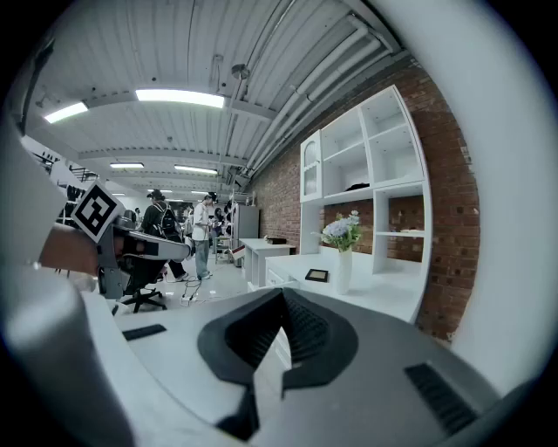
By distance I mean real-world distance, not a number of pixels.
Distance, the spot at pixel <196, 179> to the spot at pixel <309, 237>?

4.68 m

What is the depth value of the spot at pixel <196, 179>?

4.14 m

Need depth of the spot at pixel <285, 124> from the camera.

1.65 m

Please compute the straight-line distance between the spot at pixel <285, 124> and the spot at pixel <238, 244>.

2.58 m

From the spot at pixel <172, 303>, how far is the spot at pixel <285, 219>?

2.03 m

Depth to the spot at pixel <309, 237>, please.

1.29 m

I'd like the distance from the camera to the spot at pixel <172, 303>.

1.23 m

